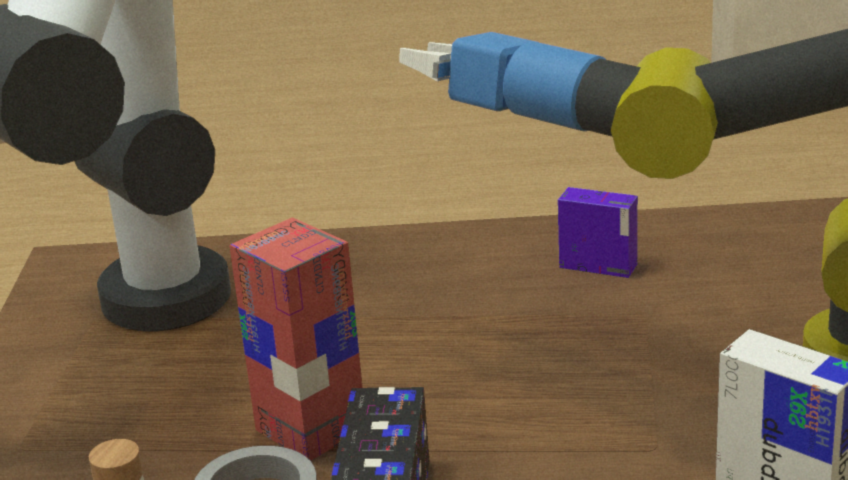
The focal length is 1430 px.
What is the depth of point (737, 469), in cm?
106.2
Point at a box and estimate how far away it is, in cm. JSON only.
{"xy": [297, 333], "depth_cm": 118.7}
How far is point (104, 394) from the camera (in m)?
1.362
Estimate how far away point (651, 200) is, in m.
3.223
